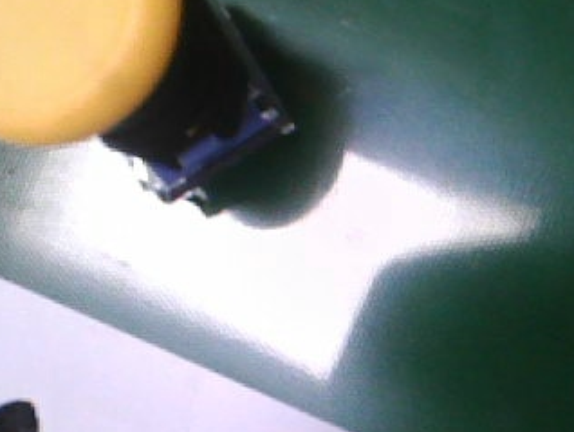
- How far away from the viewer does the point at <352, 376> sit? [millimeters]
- 180mm
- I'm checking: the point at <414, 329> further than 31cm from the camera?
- no
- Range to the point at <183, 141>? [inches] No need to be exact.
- 6in
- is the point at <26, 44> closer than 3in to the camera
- no
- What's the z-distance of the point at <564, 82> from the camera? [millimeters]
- 174mm
